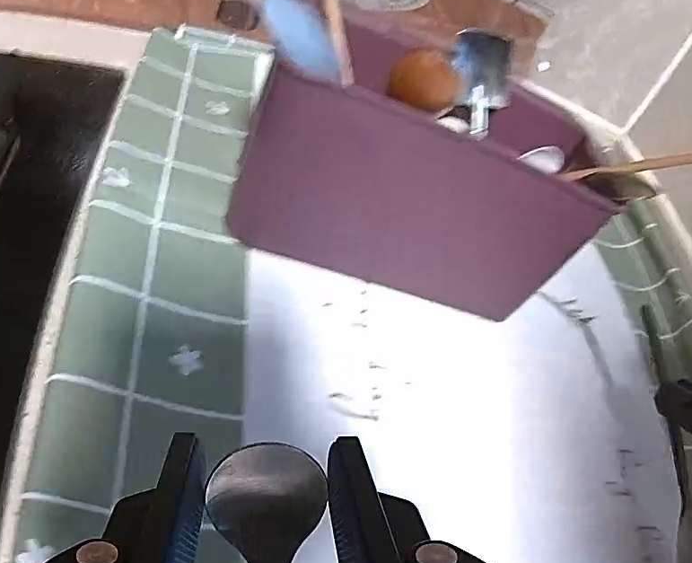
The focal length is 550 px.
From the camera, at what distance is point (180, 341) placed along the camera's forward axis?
229 mm

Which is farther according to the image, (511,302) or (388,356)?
(511,302)

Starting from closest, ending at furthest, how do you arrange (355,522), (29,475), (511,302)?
(355,522)
(29,475)
(511,302)

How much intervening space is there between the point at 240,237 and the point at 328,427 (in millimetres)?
107

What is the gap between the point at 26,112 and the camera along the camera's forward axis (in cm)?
27.2

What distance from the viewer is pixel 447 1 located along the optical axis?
401mm

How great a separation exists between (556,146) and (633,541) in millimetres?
235

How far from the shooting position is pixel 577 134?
11.95 inches

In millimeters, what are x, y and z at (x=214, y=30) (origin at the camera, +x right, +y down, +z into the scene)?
(-96, -196, 389)

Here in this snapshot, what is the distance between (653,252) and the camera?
43.7cm

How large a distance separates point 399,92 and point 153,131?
157mm

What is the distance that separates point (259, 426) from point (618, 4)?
45.3 cm

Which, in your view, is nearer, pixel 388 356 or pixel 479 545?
pixel 479 545

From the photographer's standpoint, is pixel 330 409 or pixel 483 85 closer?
pixel 330 409

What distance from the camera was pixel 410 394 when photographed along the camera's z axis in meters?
0.266

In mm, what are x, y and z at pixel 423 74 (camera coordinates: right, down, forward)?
(33, -83, 211)

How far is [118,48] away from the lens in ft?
1.143

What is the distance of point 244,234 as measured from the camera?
0.274 metres

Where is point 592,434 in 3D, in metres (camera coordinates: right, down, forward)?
(0.153, 0.089, 0.303)

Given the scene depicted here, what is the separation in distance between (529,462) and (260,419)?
146 mm

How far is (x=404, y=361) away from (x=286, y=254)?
8.1cm

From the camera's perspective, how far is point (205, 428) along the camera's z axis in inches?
8.31

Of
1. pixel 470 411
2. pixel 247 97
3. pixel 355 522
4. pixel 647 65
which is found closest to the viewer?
pixel 355 522
